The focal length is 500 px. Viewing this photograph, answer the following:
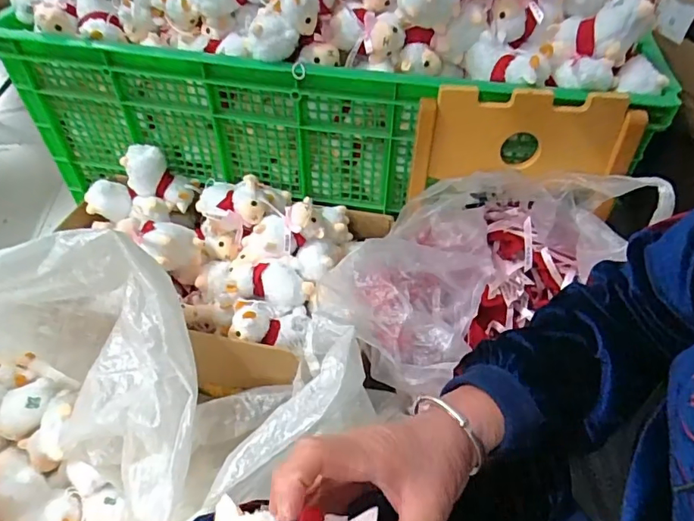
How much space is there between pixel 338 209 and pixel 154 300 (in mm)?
334

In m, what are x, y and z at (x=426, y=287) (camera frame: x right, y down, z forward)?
(0.105, 0.035, 0.651)

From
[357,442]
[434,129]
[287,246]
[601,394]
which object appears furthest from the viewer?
[287,246]

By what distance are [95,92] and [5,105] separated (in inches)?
35.85

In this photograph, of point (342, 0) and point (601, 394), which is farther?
point (342, 0)

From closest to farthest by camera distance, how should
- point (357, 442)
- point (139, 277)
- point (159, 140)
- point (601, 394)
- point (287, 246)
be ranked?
point (357, 442)
point (601, 394)
point (139, 277)
point (287, 246)
point (159, 140)

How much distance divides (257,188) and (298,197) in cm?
11.2

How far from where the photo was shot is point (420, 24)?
26.73 inches

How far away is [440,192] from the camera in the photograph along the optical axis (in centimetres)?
65.0

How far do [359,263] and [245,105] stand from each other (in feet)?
1.08

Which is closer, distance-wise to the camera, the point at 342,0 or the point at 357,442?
the point at 357,442

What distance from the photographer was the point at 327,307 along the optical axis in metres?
0.68

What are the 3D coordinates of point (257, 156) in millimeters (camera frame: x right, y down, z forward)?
(-151, -175, 838)

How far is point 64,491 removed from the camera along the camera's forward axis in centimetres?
67.3

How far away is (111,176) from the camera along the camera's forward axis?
35.38 inches

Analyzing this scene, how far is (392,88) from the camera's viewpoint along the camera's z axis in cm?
68.5

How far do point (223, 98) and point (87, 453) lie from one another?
1.716 ft

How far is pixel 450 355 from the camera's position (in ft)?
1.92

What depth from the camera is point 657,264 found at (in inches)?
14.96

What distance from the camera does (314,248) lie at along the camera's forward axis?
0.76 metres

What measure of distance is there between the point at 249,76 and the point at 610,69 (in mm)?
489

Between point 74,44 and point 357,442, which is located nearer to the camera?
point 357,442

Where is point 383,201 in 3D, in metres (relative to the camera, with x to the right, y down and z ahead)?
(0.062, -0.099, 0.840)
